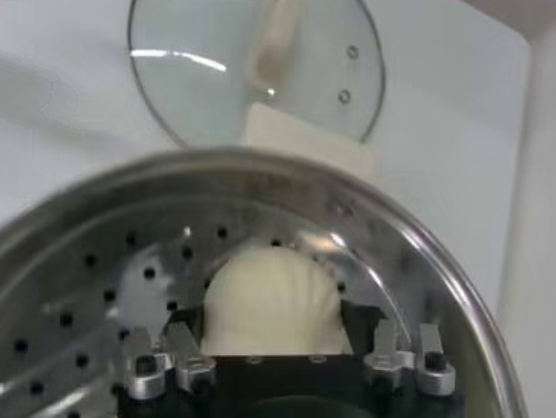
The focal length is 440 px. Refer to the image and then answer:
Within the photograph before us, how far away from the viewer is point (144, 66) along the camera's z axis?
1.403 ft

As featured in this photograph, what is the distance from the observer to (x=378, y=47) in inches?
20.55

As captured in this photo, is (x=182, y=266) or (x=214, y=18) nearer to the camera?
(x=182, y=266)

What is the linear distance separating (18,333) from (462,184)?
0.473 meters

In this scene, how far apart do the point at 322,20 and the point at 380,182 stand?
0.642 ft

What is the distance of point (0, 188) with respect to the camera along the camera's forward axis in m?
0.363

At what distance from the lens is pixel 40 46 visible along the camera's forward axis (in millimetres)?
398

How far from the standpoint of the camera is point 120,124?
40.8 cm

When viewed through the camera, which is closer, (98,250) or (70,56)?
(98,250)

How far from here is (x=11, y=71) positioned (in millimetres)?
385

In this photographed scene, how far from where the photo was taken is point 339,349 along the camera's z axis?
230 mm

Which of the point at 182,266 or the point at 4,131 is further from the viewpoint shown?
the point at 4,131

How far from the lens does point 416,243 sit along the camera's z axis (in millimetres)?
262

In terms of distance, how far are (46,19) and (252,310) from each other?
36.1cm

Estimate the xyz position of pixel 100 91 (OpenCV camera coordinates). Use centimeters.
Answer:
(-16.8, -11.1, 40.8)

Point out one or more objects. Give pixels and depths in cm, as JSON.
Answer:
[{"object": "held bun", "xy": [272, 301], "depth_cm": 22.4}]

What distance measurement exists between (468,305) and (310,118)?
0.932 ft

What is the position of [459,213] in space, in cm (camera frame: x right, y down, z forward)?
(20.8, 0.5, 51.5)
